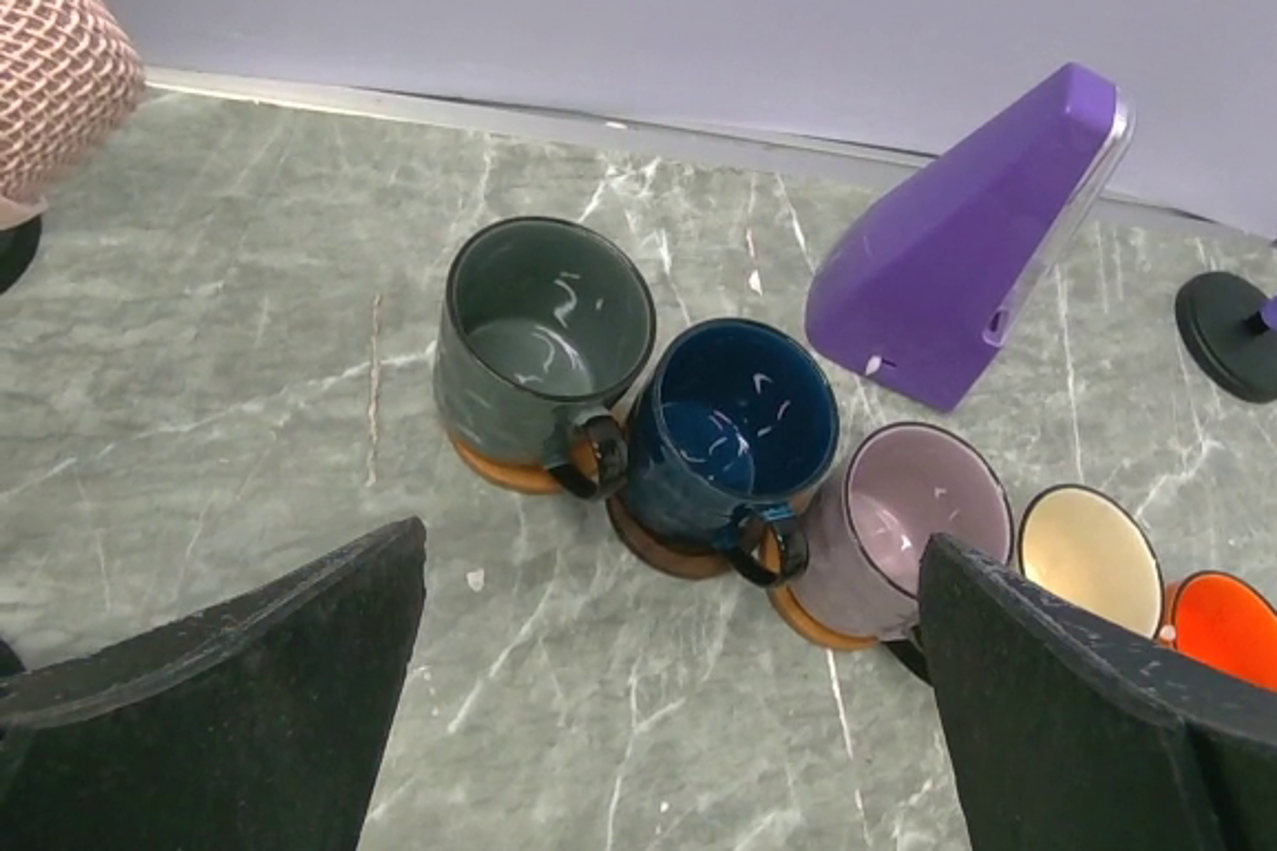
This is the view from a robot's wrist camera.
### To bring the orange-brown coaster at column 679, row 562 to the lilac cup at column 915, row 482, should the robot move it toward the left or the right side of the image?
right

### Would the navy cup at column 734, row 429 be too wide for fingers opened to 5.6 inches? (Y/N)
N

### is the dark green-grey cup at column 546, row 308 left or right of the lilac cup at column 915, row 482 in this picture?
left

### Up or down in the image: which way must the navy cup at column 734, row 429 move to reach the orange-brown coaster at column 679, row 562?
down

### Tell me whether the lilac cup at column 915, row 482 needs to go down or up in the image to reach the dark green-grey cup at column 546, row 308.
up

